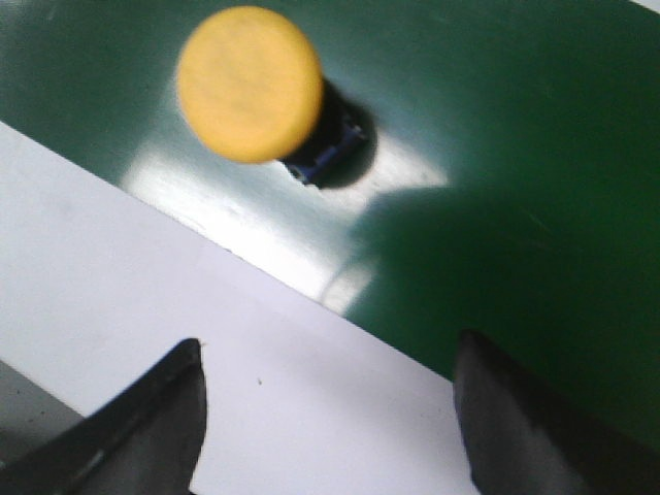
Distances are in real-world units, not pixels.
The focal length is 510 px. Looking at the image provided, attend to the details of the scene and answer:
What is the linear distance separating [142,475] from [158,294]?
22.1 centimetres

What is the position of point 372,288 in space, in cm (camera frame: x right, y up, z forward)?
(1.8, -2.1, 20.0)

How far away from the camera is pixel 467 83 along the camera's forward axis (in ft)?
0.62

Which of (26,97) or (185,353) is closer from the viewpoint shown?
(185,353)

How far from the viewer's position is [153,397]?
86 mm

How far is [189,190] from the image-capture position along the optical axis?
21.0cm

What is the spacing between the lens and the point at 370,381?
0.27m

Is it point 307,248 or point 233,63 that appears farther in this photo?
point 307,248

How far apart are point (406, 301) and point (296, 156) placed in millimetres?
79

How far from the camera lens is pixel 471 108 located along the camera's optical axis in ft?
0.62

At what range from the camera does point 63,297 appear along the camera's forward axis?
0.30 metres

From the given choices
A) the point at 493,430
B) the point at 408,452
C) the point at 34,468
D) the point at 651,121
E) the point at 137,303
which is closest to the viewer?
the point at 34,468

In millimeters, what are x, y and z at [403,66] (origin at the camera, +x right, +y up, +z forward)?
(29, 64, 192)

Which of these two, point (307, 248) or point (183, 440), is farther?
point (307, 248)

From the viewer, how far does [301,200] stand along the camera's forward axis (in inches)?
7.97

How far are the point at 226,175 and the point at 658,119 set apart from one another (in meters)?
0.16

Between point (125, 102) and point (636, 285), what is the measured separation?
0.687 feet

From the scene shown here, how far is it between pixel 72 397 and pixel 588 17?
320 millimetres

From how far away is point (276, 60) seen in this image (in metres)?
0.11

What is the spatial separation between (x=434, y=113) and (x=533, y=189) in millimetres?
46

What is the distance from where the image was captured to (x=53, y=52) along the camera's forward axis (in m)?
0.22

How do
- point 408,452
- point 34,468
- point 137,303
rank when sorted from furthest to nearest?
point 137,303, point 408,452, point 34,468

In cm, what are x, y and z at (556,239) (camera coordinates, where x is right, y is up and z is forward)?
(8.4, -0.1, 18.7)
